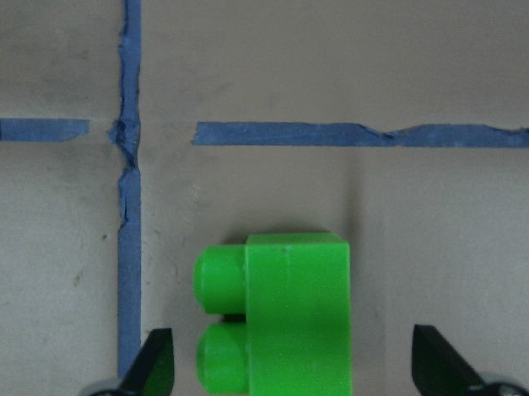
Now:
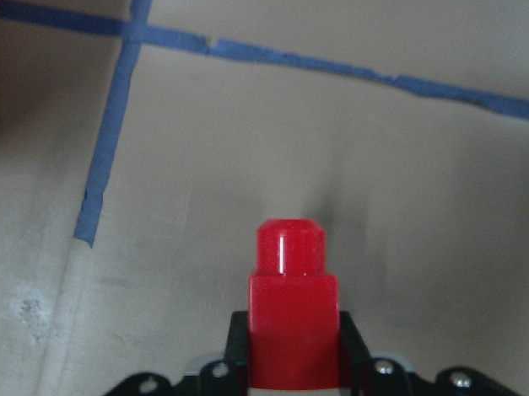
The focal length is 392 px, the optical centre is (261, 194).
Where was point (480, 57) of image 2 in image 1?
out of view
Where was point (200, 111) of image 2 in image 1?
out of view
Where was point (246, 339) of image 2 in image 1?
moved
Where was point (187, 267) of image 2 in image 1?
out of view
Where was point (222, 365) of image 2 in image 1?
on the gripper
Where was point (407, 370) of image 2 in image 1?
on the gripper
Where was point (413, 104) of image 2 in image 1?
out of view
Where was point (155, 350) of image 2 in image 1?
out of view
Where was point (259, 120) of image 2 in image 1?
out of view
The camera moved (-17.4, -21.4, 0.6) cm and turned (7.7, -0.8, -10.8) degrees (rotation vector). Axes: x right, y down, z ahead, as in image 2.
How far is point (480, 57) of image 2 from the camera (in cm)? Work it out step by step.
Same point in image 1: out of view, so can't triangulate
Depth by eye: about 19.5 cm
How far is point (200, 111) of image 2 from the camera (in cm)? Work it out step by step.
Same point in image 1: out of view, so can't triangulate
Depth by eye: about 19.4 cm
